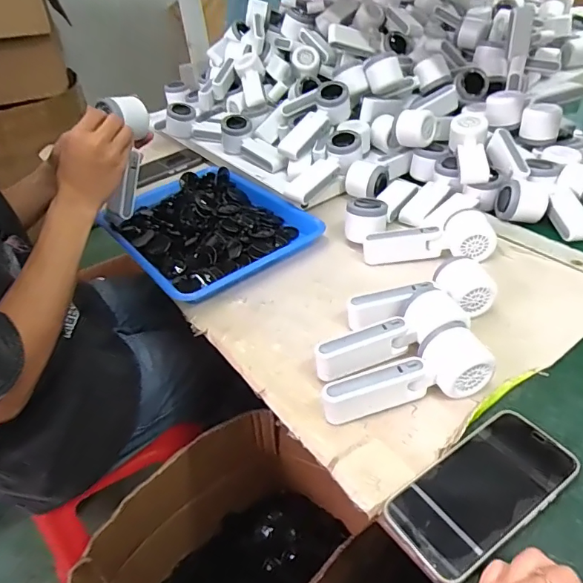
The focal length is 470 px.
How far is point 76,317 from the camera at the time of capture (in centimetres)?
72.2

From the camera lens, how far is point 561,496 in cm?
39.1

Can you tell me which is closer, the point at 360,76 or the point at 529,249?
the point at 529,249

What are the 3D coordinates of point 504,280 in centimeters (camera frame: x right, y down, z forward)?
(26.9, -1.4, 59.8)

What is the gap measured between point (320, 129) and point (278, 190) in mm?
146

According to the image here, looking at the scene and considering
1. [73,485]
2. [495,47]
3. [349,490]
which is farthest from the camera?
[495,47]

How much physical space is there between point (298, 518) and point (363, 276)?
58.1 centimetres

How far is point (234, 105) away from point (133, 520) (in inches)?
33.16

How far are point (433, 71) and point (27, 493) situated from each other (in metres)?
0.961

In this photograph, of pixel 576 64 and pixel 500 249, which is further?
pixel 576 64

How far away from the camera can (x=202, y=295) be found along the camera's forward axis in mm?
614

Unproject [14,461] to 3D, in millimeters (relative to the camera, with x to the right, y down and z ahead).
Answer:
(-353, 217, 604)

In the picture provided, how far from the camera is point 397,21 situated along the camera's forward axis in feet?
3.387

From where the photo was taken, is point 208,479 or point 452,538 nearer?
point 452,538

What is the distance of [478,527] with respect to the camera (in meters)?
0.368

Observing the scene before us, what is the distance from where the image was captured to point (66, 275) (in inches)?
22.58

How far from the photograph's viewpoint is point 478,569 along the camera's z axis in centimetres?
34.6

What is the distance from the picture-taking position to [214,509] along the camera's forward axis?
91.9 cm

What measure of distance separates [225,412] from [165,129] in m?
0.651

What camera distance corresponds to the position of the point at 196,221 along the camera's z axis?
772mm

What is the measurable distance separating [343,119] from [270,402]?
22.99 inches

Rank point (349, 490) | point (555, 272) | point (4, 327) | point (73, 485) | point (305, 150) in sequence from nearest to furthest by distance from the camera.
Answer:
point (349, 490) < point (4, 327) < point (555, 272) < point (73, 485) < point (305, 150)

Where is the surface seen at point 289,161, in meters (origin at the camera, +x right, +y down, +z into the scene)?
(-0.003, -0.227, 0.828)
